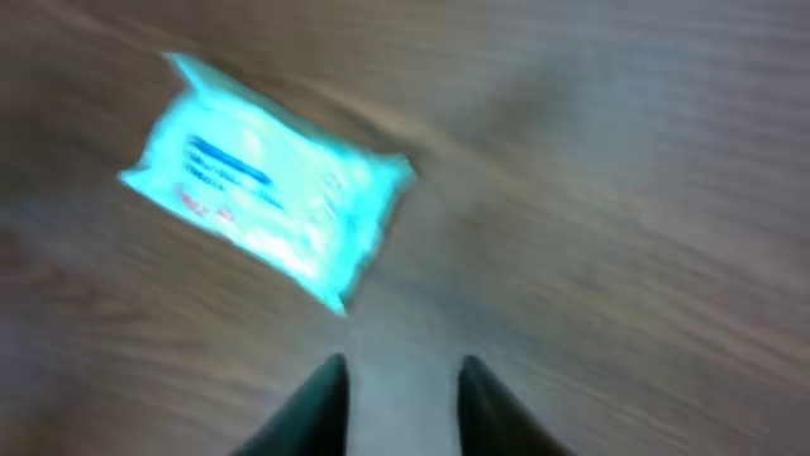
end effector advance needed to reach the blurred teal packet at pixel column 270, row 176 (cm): 11
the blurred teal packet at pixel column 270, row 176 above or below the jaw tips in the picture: above
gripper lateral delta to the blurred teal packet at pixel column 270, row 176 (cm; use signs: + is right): -6
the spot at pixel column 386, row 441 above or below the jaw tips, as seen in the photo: below
